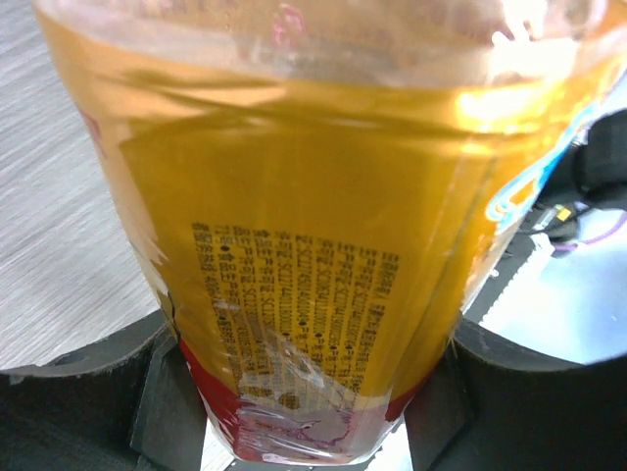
Operator: Which one is less deep in the scene, the surface at 20,365 or the surface at 162,351?
Robot: The surface at 162,351
Operator: Which one is less deep in the scene, the surface at 2,192 or the surface at 409,358?
Robot: The surface at 409,358
Operator: Please estimate how far the surface at 496,401 lies from the surface at 2,192.
Robot: Roughly 12.5in
Operator: Find the distance between the surface at 352,69 and the camera.
Robot: Roughly 1.9in
Operator: Find the distance between the surface at 352,69 and the surface at 499,50.
Robot: Roughly 0.7in
Operator: how far is the surface at 409,358 from the surface at 162,351 in real life
Robot: Roughly 2.2in
Operator: In this picture, how far from the camera is the surface at 496,401?
Robot: Roughly 2.4in
